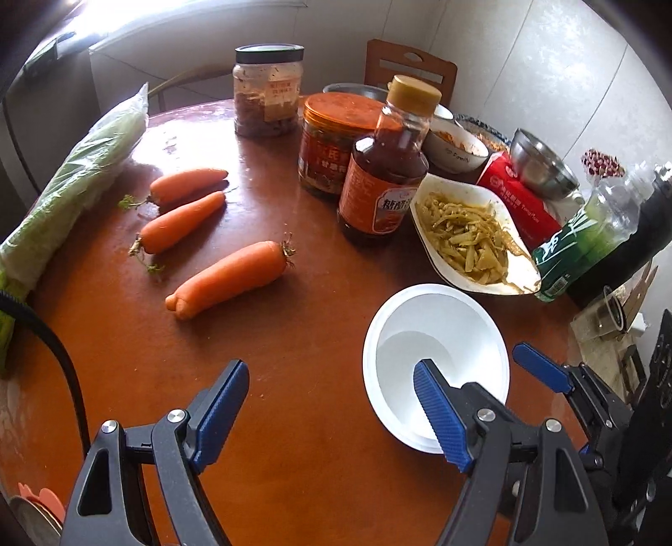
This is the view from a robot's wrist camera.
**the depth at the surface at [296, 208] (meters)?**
0.254 meters

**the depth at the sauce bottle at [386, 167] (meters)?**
0.169 meters

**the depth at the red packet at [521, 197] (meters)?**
0.259 meters

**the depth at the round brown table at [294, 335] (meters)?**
0.191 meters

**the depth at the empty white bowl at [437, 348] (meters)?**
0.196 meters

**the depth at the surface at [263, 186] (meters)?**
0.264 meters

